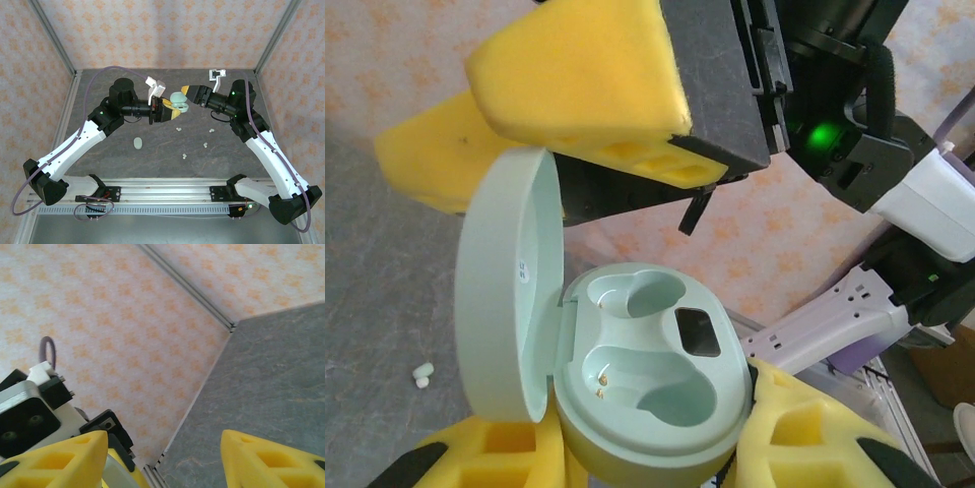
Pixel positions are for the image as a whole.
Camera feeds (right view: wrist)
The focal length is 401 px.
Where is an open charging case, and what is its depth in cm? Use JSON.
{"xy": [652, 377], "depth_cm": 8.1}
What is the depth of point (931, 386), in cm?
237.9
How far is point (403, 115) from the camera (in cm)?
68.2
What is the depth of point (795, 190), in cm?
66.9
